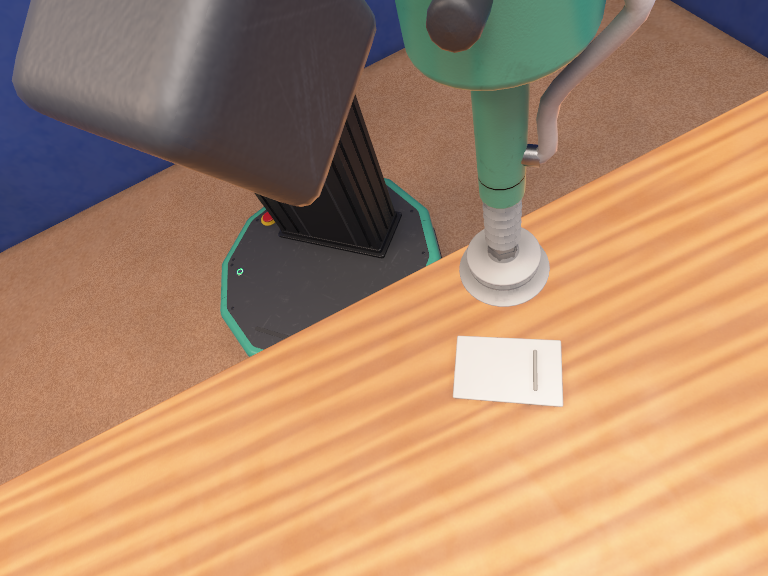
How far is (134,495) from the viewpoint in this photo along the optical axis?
0.40 m

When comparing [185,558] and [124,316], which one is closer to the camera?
[185,558]

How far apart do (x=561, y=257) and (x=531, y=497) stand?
0.20 metres

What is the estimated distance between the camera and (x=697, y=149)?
432 millimetres

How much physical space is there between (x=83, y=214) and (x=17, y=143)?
333 millimetres

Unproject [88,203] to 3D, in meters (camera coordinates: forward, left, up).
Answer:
(1.776, 1.150, 0.329)

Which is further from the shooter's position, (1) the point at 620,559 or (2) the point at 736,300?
(2) the point at 736,300

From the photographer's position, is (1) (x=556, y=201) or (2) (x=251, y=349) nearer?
(1) (x=556, y=201)

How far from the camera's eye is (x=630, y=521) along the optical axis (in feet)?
1.01

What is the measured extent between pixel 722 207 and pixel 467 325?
0.805 ft

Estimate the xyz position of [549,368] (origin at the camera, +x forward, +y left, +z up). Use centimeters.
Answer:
(36.5, -13.3, -6.4)

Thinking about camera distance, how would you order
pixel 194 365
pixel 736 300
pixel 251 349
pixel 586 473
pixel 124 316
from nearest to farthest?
pixel 586 473, pixel 736 300, pixel 251 349, pixel 194 365, pixel 124 316

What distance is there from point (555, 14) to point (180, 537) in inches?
16.96

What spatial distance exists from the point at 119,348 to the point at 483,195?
60.42 inches

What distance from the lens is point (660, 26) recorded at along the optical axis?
1542 mm

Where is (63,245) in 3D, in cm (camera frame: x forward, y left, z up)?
(172.0, 120.8, 16.0)

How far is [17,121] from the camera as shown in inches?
57.56

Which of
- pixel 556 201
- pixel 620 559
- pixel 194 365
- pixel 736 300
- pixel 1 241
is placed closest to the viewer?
pixel 620 559

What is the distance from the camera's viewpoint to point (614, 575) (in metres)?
0.30

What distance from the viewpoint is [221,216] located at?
62.92 inches

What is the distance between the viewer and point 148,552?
37.3cm

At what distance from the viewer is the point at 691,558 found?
0.29 m

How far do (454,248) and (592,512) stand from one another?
1.04m
